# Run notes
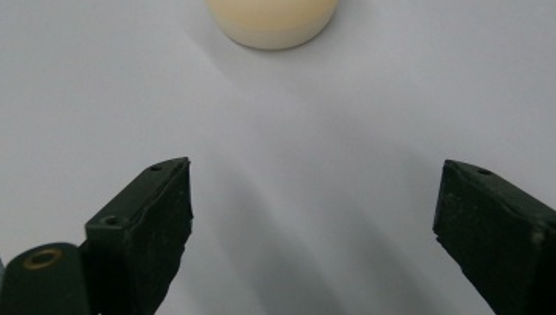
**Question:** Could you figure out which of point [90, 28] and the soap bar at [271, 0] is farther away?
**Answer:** Point [90, 28].

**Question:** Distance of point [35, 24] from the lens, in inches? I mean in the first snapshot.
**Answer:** 7 in.

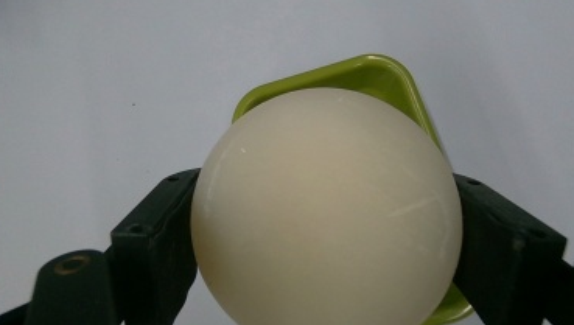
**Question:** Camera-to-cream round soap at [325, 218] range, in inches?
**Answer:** 3 in.

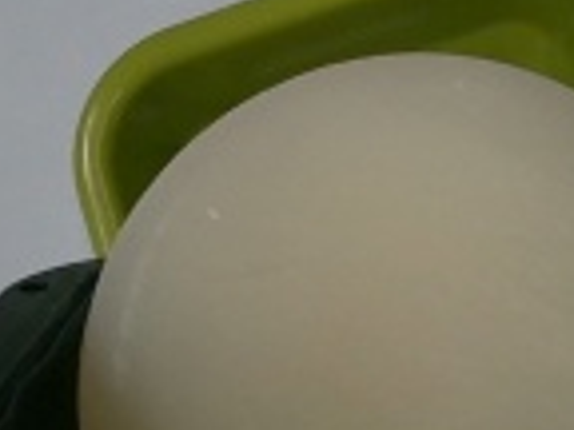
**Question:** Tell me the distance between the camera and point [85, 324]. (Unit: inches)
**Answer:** 3 in.

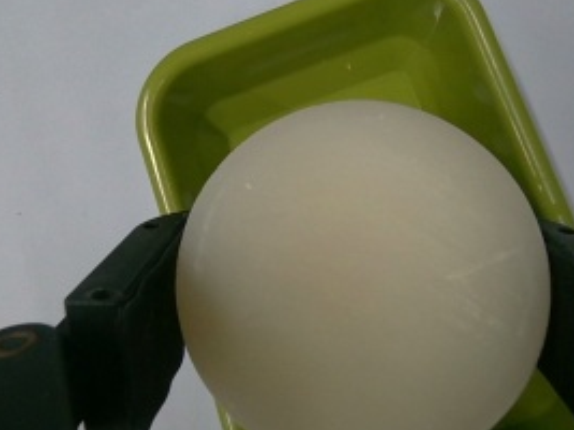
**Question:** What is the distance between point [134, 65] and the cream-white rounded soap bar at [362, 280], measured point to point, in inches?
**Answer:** 5 in.

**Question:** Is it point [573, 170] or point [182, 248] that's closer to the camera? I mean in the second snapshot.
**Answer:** Point [182, 248].

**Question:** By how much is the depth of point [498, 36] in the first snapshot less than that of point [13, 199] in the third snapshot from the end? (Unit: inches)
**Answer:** 2 in.

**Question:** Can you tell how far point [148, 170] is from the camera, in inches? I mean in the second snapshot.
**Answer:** 8 in.

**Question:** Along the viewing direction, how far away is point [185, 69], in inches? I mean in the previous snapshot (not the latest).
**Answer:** 5 in.

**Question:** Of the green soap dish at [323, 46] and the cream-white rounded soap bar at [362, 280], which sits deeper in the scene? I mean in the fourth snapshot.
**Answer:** The green soap dish.

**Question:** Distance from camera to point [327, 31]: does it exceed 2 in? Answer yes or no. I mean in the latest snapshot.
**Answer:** Yes.

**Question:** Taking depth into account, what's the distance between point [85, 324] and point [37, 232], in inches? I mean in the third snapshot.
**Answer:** 4 in.

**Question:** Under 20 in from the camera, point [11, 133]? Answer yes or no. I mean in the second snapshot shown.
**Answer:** Yes.

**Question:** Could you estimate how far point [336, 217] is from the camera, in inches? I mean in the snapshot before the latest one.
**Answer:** 3 in.

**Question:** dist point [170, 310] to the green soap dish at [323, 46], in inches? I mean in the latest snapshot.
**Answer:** 3 in.

